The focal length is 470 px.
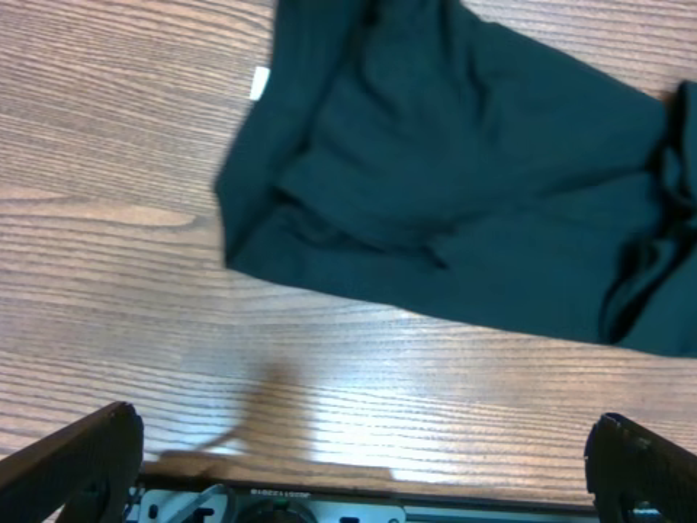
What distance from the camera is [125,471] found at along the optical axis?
93 millimetres

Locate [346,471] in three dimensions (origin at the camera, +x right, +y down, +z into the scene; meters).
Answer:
(-0.001, 0.175, 0.393)

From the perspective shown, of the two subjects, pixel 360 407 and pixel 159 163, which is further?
pixel 360 407

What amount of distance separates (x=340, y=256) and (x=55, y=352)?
0.737 ft

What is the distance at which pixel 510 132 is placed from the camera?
1.196 feet

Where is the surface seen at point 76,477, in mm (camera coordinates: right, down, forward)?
(-44, 35, 77)

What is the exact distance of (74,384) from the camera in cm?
36.2

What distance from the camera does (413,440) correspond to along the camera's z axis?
397 millimetres

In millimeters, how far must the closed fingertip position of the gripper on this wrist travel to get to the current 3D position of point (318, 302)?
284

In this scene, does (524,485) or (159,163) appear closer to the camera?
(159,163)

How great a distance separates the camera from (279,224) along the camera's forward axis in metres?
0.364

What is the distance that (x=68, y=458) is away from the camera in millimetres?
75

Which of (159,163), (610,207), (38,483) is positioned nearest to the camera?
(38,483)

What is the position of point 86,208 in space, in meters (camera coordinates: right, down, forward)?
(-0.192, -0.039, 0.352)

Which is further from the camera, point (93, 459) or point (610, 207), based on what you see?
point (610, 207)

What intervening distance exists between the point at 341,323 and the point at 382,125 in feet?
0.521

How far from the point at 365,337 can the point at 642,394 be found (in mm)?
265

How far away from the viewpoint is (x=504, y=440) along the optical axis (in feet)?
1.334

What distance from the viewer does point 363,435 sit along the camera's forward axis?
391mm

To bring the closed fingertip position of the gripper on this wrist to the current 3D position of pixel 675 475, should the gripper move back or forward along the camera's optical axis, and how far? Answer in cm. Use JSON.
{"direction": "back", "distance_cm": 2.8}

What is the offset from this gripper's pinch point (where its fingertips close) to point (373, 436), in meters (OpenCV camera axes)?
(0.019, 0.112, 0.297)

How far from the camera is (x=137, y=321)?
1.191ft

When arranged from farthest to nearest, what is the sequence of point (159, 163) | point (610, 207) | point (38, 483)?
point (610, 207)
point (159, 163)
point (38, 483)

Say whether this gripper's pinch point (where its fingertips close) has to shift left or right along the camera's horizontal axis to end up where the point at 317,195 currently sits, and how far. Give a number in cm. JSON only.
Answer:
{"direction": "left", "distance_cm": 2.6}

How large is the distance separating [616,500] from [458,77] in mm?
337

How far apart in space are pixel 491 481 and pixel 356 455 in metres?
0.125

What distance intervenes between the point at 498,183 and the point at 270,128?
0.596 feet
